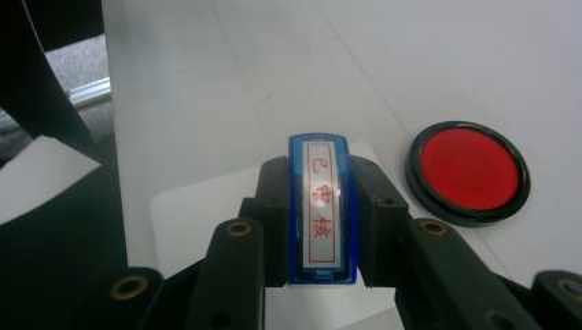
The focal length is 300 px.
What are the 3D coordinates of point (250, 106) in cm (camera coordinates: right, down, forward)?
(-3.1, -4.5, 23.1)

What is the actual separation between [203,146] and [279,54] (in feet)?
0.344

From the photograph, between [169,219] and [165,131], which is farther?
[165,131]

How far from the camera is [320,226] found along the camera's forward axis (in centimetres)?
8.4

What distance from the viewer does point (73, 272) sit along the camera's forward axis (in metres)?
0.183

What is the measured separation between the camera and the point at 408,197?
0.611ft

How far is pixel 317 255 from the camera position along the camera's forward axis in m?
0.083

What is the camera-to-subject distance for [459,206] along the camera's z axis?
16.8 cm

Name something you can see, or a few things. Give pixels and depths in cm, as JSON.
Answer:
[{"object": "blue stamp", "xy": [320, 206], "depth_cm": 8.5}]

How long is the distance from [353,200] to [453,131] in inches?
5.55

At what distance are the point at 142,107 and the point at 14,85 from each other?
0.696 feet

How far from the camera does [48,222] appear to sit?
209 mm

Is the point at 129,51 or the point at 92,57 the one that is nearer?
the point at 129,51

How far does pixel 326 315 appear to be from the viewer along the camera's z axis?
15.8 cm

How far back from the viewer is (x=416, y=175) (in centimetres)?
18.1

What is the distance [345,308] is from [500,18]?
27.4 cm

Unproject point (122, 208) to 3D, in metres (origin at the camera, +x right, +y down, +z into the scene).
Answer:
(-0.112, 0.029, 0.198)

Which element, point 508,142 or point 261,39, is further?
point 261,39
